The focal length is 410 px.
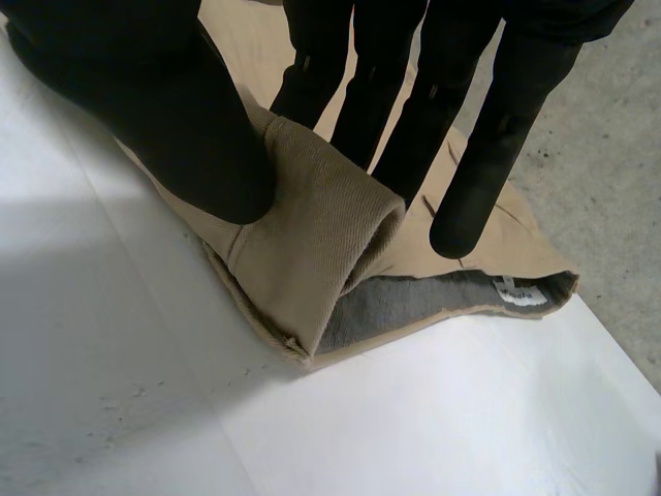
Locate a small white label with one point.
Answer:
(515, 296)

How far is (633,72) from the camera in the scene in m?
0.47

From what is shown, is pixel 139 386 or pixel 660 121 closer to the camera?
pixel 139 386

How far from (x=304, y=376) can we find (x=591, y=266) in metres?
0.52

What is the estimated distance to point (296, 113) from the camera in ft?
0.45

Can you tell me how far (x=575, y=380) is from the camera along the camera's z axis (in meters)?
0.31

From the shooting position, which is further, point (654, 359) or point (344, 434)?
point (654, 359)

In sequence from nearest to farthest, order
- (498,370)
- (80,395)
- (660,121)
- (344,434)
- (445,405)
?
1. (80,395)
2. (344,434)
3. (445,405)
4. (498,370)
5. (660,121)

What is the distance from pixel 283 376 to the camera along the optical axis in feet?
0.46

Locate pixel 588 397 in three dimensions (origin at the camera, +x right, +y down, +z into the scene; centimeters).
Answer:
(20.1, 11.8, 31.0)

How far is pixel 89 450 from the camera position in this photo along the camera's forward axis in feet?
0.31

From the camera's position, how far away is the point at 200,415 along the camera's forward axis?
4.51 inches

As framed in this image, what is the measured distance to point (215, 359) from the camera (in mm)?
128

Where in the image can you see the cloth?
[321, 239]

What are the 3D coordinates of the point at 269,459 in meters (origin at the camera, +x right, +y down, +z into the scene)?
(-0.017, 0.063, 0.119)

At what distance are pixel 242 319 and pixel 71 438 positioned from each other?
2.36 inches

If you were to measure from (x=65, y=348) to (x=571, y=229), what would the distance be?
583 millimetres

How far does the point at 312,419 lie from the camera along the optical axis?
0.446 ft
